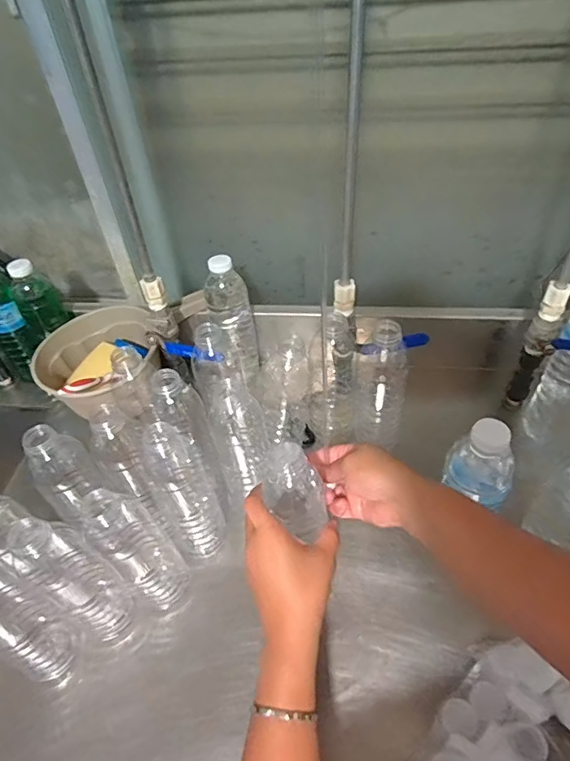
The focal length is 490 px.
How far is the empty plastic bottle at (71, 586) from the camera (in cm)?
47.4
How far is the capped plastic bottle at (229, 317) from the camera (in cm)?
70.3
